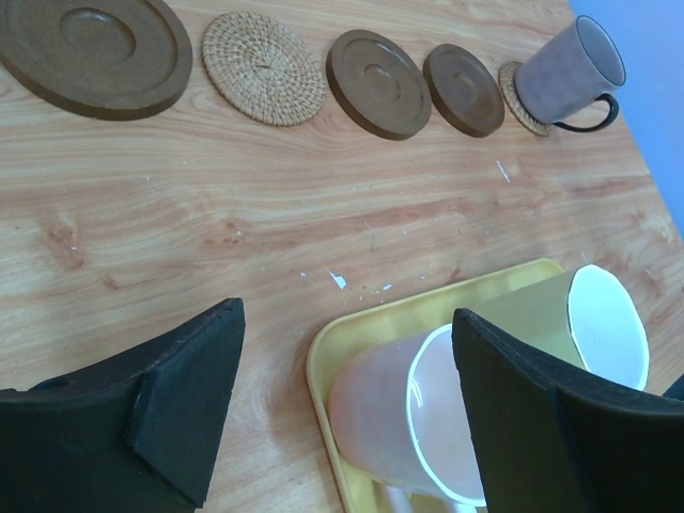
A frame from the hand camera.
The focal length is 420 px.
Query: Tell me if the pale pink mug at (390,412) is beyond 40 centimeters from the camera.
Result: No.
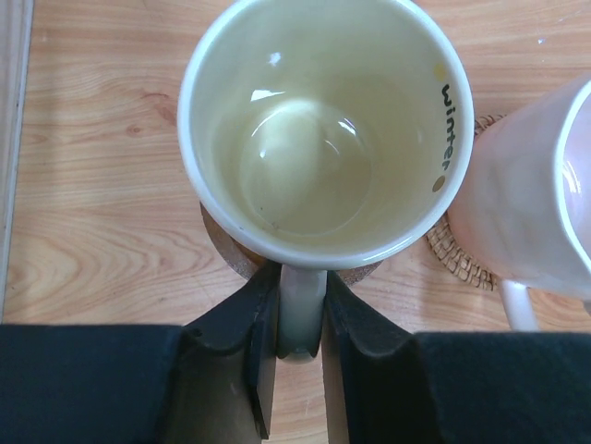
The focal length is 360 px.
Query: Tell me if the pink cup at (517,194) is beyond 6.4 centimeters from the camera.
Result: Yes.
